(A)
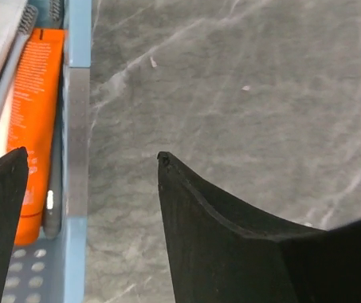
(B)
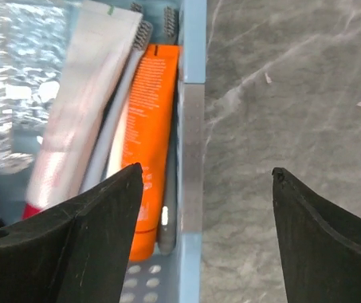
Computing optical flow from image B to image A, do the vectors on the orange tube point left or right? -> left
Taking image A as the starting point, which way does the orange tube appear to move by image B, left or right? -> right
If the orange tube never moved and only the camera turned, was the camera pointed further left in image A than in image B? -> no
